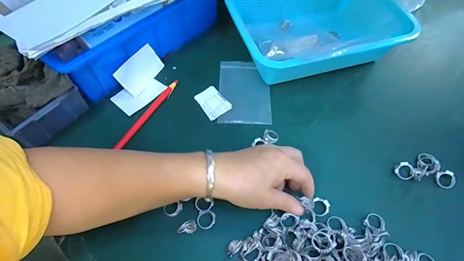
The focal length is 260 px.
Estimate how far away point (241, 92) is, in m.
0.406
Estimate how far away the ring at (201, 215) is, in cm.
30.5
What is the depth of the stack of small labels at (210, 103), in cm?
39.5
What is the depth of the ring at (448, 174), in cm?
33.9
